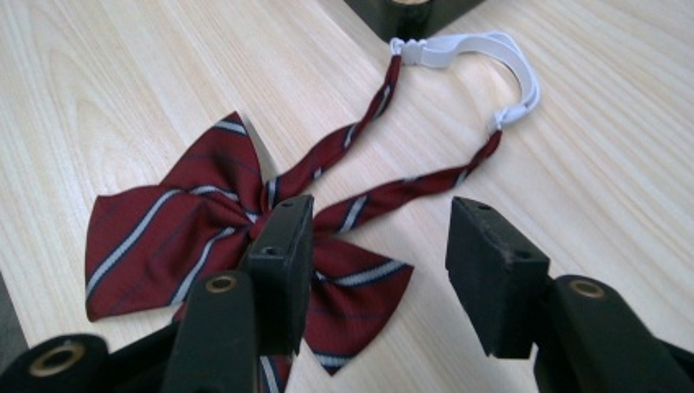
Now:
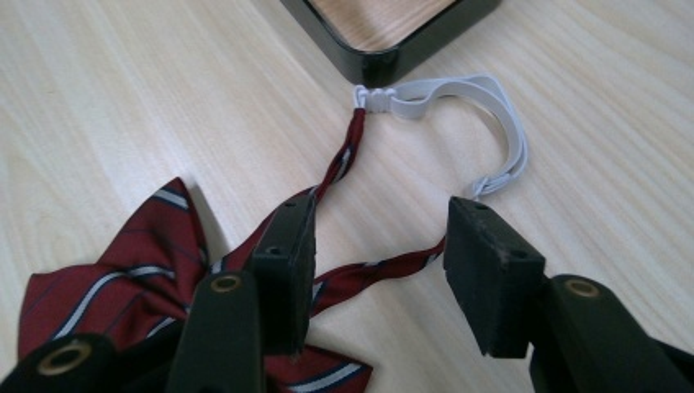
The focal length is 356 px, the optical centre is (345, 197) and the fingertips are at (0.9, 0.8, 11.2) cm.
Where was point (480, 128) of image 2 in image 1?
[496, 78]
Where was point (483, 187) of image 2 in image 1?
[503, 116]
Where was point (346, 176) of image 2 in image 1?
[383, 114]
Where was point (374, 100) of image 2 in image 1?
[408, 50]
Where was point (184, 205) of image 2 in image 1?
[243, 132]
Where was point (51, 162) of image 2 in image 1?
[116, 105]
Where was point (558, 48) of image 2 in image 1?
[558, 17]
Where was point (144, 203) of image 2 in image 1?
[204, 134]
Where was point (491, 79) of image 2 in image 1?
[506, 36]
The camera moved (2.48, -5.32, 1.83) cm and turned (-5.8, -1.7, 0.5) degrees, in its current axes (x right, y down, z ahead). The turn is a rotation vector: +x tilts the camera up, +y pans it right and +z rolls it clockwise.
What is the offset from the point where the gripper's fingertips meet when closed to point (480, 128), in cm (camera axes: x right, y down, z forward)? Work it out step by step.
Match in image 1: (496, 78)
Lens distortion: small
With the camera's turn undone = (496, 78) rotated by (5.8, 1.7, -0.5) degrees = (514, 33)
Shift in y = 33 - 128 = -95 px
Pixels from centre = 33 - 197 = -164 px
Depth = (focal length * move down - pixels from centre * move ahead) / shift = (356 * (-5.32) - (-164) * 1.83) / (-95) = (-1893.92 - (-300.12)) / (-95) = -1593.8 / (-95) = 16.8 cm
Right of the camera = (x - centre x) * depth / focal length = (480 - 345) * 16.8 / 356 = 6.4 cm
Down from the camera = (y - centre y) * depth / focal length = (128 - 197) * 16.8 / 356 = -3.3 cm
Offset = (right, down, depth) - fingertips = (6.4, -3.3, 16.8) - (0.9, 0.8, 11.2) = (5.5, -4.1, 5.6) cm
Would the fingertips close on that exact spot? no
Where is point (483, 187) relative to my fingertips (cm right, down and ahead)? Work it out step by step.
Match in image 1: (503, 116)
Lens distortion: small
With the camera's turn undone = (503, 116) rotated by (5.8, 1.7, -0.5) degrees = (520, 74)
Shift in y = 74 - 187 = -113 px
Pixels from centre = 74 - 197 = -123 px
Depth = (focal length * move down - pixels from centre * move ahead) / shift = (356 * (-5.32) - (-123) * 1.83) / (-113) = (-1893.92 - (-225.09)) / (-113) = -1668.83 / (-113) = 14.8 cm
Right of the camera = (x - centre x) * depth / focal length = (483 - 345) * 14.8 / 356 = 5.7 cm
Down from the camera = (y - centre y) * depth / focal length = (187 - 197) * 14.8 / 356 = -0.4 cm
Offset = (right, down, depth) - fingertips = (5.7, -0.4, 14.8) - (0.9, 0.8, 11.2) = (4.8, -1.2, 3.6) cm
Would the fingertips close on that exact spot? no
